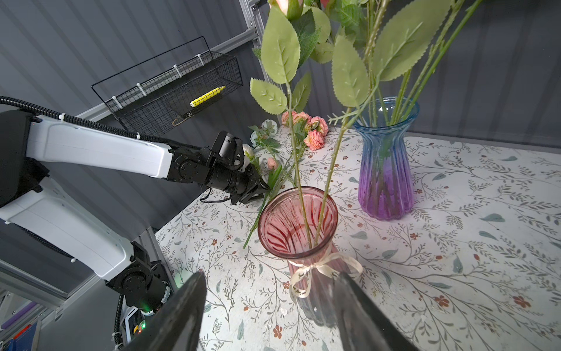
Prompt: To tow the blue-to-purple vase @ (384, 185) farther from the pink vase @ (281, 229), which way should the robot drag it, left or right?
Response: right

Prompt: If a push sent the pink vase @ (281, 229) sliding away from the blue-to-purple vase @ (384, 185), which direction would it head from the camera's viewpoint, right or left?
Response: left

